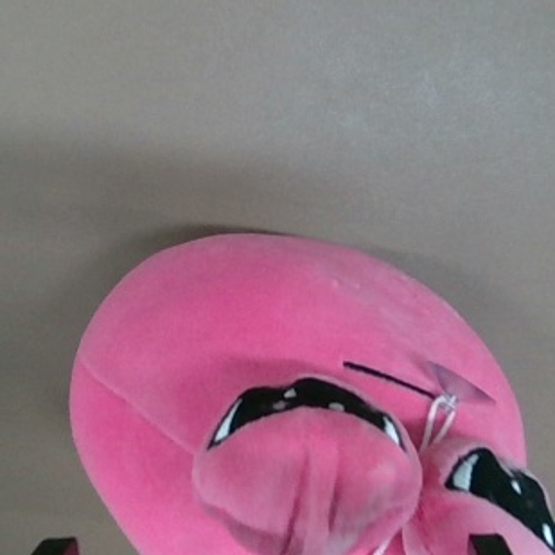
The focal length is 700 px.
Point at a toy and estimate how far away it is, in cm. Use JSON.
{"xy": [299, 430], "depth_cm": 17.1}
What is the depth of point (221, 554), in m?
0.208
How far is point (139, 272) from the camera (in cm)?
26.2
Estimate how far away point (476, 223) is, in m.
0.330
